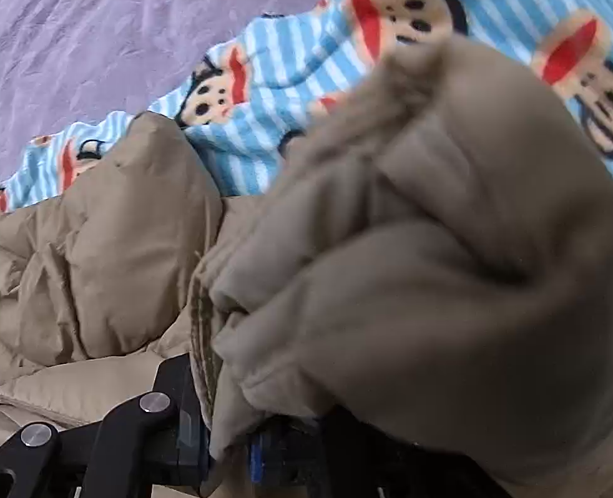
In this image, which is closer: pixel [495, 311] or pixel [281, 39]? pixel [495, 311]
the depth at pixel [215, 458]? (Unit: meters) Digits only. 0.067
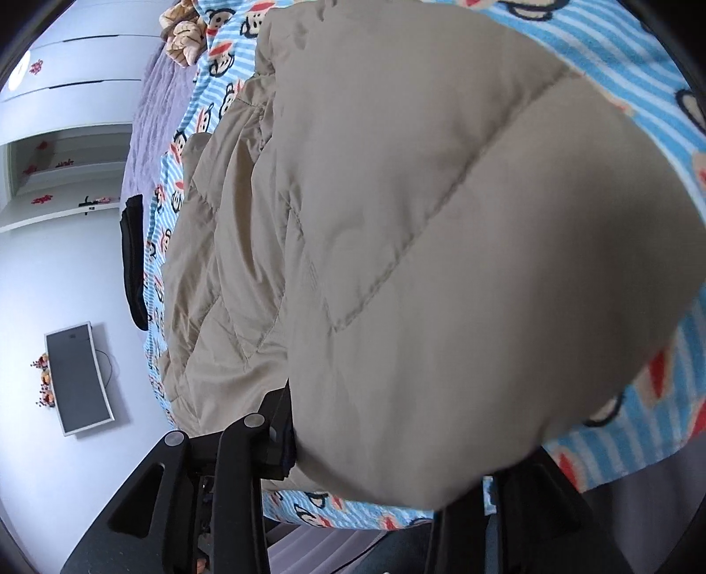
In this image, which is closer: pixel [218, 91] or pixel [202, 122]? pixel [218, 91]
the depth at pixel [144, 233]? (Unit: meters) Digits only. 0.680
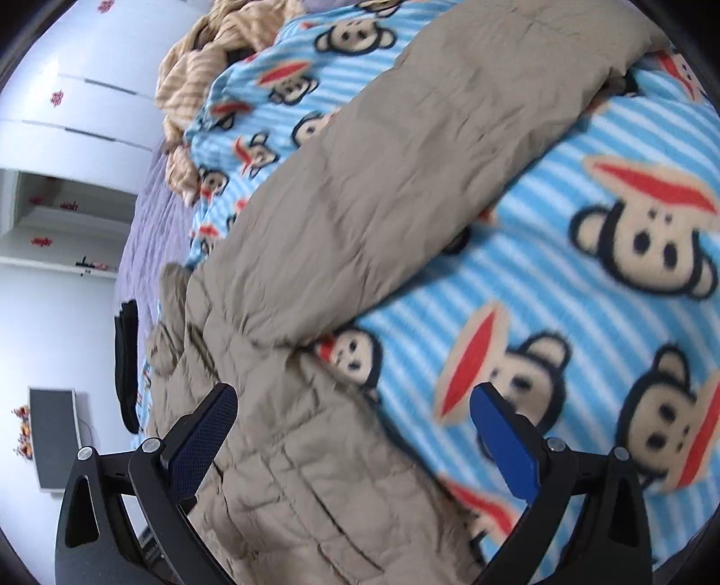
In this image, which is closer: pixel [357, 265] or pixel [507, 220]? pixel [507, 220]
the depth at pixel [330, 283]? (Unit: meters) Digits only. 0.178
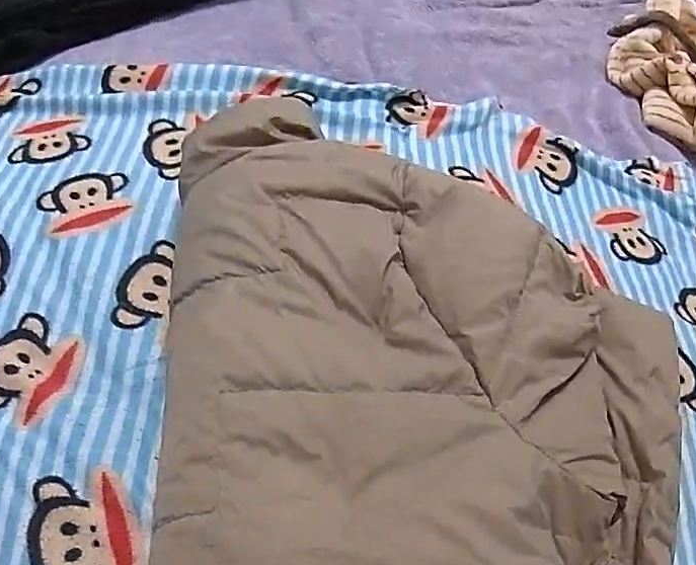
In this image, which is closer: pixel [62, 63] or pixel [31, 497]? pixel [31, 497]
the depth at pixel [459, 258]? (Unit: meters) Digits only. 0.338
